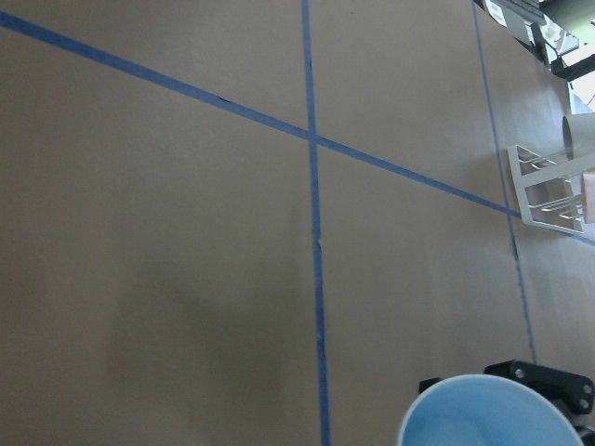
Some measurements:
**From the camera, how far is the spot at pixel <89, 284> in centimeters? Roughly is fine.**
26 centimetres

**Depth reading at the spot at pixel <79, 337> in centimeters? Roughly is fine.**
25 centimetres

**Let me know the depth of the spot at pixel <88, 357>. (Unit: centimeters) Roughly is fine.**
25 centimetres

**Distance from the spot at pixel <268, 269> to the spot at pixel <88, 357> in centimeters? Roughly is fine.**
14 centimetres

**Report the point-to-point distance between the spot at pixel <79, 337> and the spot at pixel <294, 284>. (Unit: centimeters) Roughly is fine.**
17 centimetres

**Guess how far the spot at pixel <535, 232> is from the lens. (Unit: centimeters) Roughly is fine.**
70 centimetres

